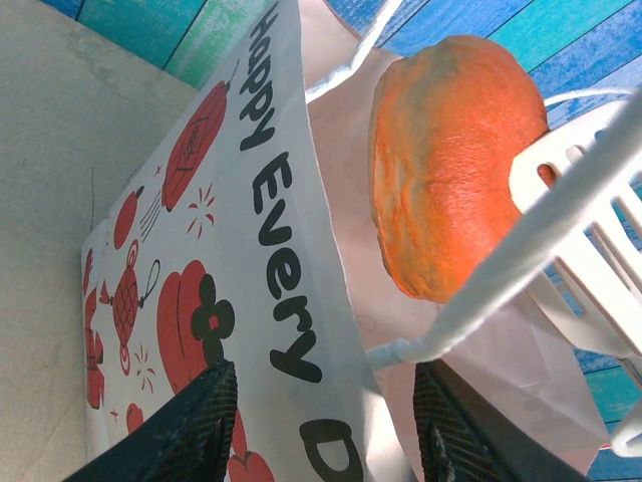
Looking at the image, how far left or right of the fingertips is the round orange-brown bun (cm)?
right: 3.8
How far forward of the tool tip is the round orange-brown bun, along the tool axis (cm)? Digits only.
4.6
